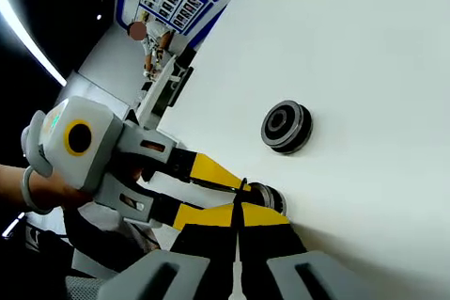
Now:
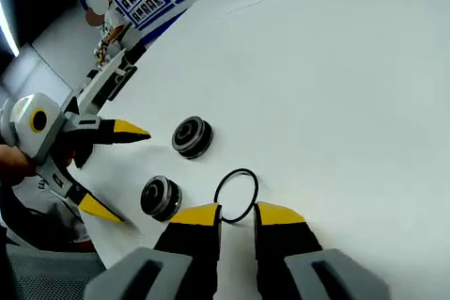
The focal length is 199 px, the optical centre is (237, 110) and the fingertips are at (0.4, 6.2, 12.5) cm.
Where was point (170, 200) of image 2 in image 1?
[276, 209]
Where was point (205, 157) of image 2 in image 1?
[306, 150]
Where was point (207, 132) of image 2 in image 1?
[306, 118]
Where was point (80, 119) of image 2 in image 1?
[141, 133]
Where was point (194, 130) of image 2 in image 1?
[291, 118]
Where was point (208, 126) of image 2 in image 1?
[306, 111]
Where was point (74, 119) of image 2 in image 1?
[132, 130]
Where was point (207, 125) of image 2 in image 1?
[304, 110]
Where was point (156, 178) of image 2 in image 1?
[253, 186]
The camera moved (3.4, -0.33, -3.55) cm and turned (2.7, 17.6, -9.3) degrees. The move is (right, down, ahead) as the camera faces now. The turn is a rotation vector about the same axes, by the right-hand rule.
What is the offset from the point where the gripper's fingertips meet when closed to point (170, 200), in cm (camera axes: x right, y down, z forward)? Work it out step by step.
Match in image 1: (276, 209)
Lens distortion: too large to triangulate
Depth by eye ≈ 15.4 cm
Right of the camera ≈ -5.8 cm
Down from the camera ≈ 7.9 cm
Offset = (right, down, depth) - fingertips = (-5.8, 7.9, 15.4) - (0.4, 6.2, 12.5) = (-6.2, 1.7, 2.9) cm
Between the fingers? no
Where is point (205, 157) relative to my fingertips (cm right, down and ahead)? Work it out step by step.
Match in image 1: (306, 150)
Lens distortion: too large to triangulate
Depth by eye ≈ 18.6 cm
Right of the camera ≈ -3.1 cm
Down from the camera ≈ 4.5 cm
Offset = (right, down, depth) - fingertips = (-3.1, 4.5, 18.6) - (0.4, 6.2, 12.5) = (-3.5, -1.7, 6.1) cm
Between the fingers? no
